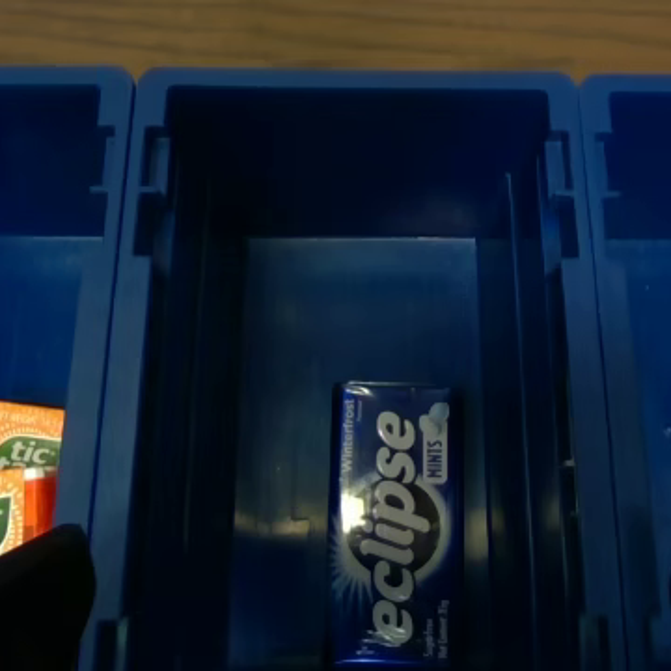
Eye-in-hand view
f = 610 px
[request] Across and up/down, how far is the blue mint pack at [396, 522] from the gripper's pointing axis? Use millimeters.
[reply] Right by 1 mm, then down by 49 mm.
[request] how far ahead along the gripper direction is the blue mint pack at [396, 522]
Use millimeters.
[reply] 51 mm.
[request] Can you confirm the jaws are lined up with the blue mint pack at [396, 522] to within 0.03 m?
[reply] Nope.
